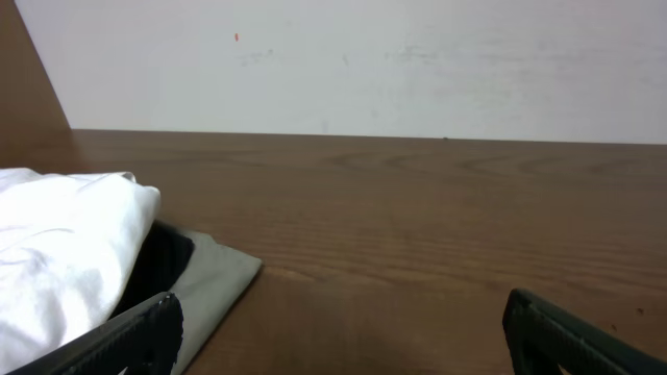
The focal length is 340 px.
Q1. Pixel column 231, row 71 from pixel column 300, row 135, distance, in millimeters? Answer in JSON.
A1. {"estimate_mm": 160}

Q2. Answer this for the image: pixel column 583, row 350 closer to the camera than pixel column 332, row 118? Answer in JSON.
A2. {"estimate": true}

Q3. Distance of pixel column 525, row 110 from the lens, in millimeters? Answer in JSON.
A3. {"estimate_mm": 576}

